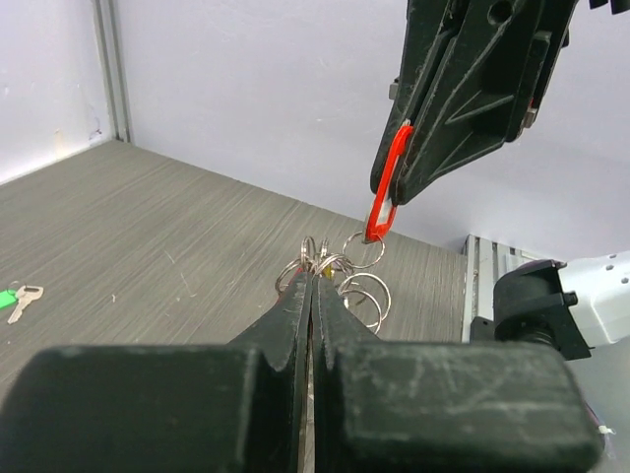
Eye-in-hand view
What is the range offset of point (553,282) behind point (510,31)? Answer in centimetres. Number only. 18.0
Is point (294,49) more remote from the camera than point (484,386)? yes
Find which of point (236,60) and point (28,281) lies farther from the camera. point (236,60)
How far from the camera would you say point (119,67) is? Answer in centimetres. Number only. 73.3
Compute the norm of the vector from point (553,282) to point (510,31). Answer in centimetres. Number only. 25.6
